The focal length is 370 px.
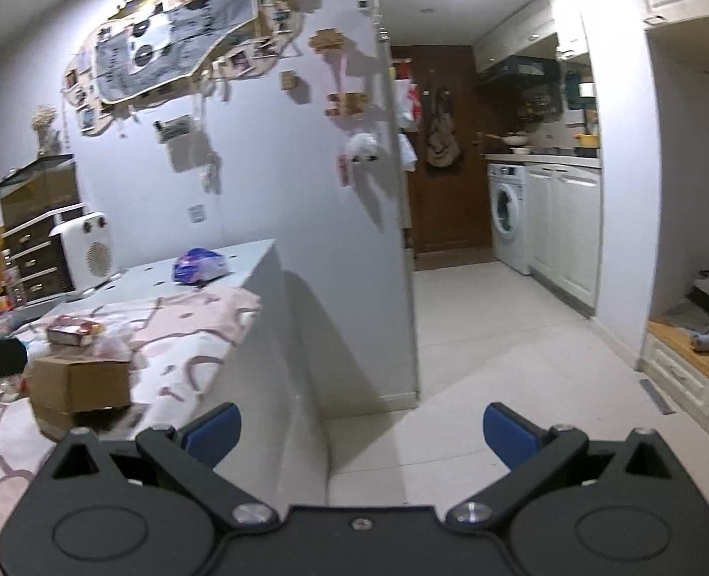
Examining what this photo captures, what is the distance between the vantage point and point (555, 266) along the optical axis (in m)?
2.162

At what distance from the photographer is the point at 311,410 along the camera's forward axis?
43.77 inches

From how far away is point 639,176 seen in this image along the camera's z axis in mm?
1196

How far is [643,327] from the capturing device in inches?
51.08

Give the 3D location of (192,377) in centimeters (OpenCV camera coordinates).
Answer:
(-20.0, 10.8, 42.2)

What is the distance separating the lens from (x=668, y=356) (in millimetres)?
1119

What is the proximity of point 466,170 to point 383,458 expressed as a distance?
2.712 m

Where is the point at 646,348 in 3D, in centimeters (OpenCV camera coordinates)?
(130.4, 24.8, 128.5)

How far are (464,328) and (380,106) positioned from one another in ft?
4.406

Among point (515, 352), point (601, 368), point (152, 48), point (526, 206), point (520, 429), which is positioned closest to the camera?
point (520, 429)

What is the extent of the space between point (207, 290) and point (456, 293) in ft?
6.832

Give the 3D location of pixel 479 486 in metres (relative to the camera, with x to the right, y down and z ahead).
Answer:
(0.393, 0.618, 1.010)

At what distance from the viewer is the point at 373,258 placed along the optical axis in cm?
125.1

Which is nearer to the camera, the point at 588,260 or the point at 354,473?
the point at 354,473

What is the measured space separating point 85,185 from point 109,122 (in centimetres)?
25.6

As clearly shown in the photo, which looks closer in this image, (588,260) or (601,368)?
(601,368)

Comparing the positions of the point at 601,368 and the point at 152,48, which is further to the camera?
the point at 601,368

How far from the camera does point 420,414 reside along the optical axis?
139.9cm

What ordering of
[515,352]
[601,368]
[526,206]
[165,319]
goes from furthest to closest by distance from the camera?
[526,206] > [515,352] > [601,368] > [165,319]

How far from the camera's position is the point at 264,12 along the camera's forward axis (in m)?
0.956

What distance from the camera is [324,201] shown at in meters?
1.184

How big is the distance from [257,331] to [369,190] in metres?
0.646

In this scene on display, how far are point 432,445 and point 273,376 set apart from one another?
2.407 feet
